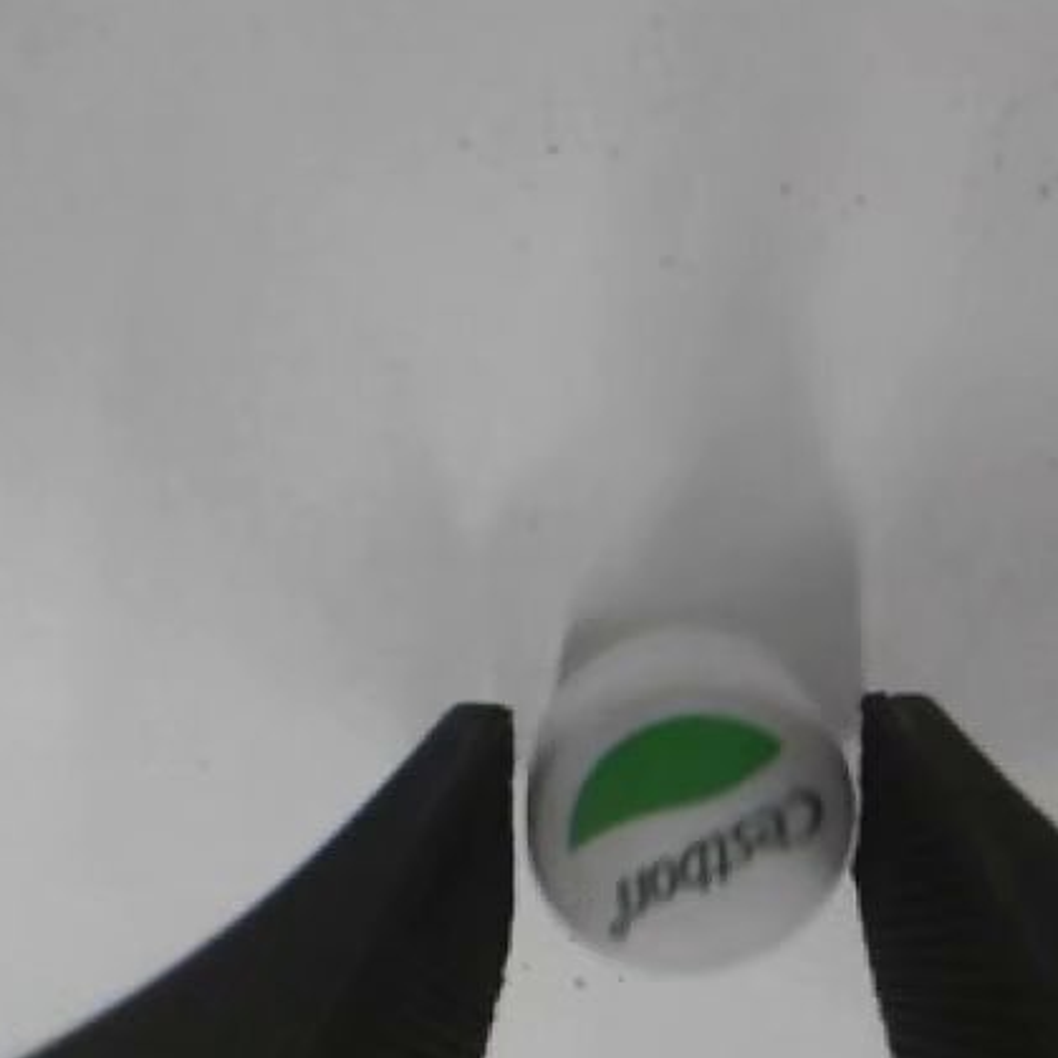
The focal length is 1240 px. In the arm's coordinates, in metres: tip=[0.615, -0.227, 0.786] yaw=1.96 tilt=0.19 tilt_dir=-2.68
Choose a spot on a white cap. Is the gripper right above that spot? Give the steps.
White cap: at (693, 834)
Where the gripper would land: (693, 792)
Error right in the picture ≈ -0.001 m
Error up in the picture ≈ 0.000 m
Picture right, in the arm's axes = (cos(yaw), sin(yaw)) = (cos(1.96), sin(1.96)) = (-0.379, 0.925)
Picture up, in the arm's axes = (-sin(yaw), cos(yaw)) = (-0.925, -0.379)
Move = error right · picture right + error up · picture up = -0.001 · (-0.379, 0.925) + 0.000 · (-0.925, -0.379) = (0.000, -0.001) m
New position = tip + move = (0.615, -0.227) + (0.000, -0.001) = (0.615, -0.228) m
Distance to move = √(0.000² + (-0.001)²) = 0.001 m
Lined up (within 0.02 m)? 0.001 < 0.02, so yes
